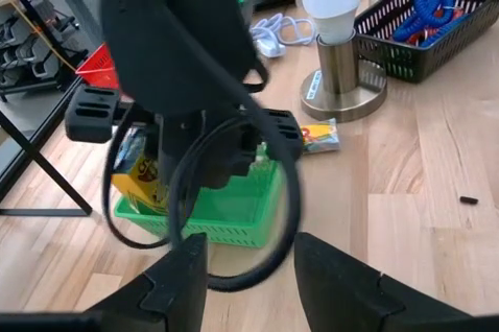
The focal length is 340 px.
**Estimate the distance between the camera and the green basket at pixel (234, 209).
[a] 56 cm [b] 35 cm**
b

